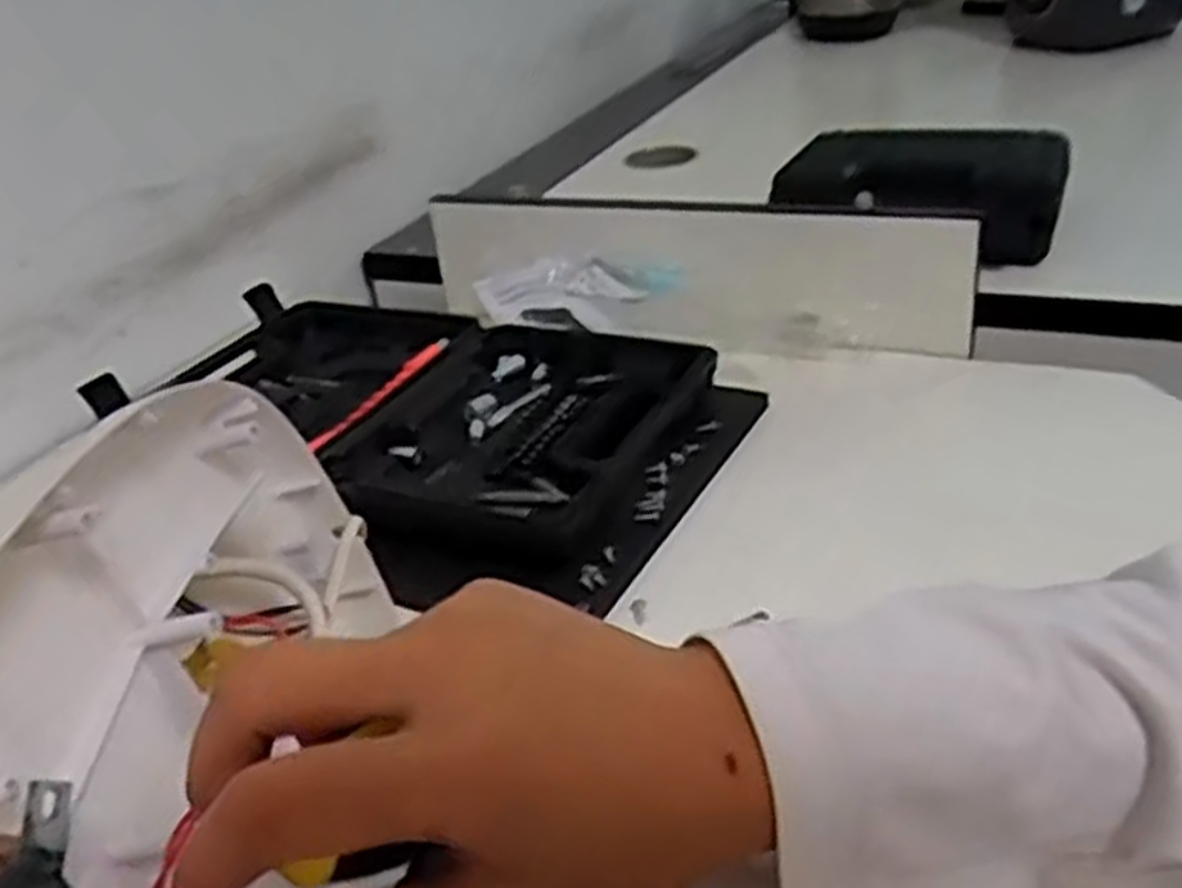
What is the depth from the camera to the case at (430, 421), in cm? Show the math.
Opposite edges: (168, 382), (730, 456)
Real size parallel to the image plane ≈ 35.3 cm
Size in the image = √((730 - 168)² + (456 - 382)²) = 567 px
Focal length ≈ 1070 px
Depth = focal length · real size / size in the image = 1070 · 35.3 / 567 = 66.6 cm
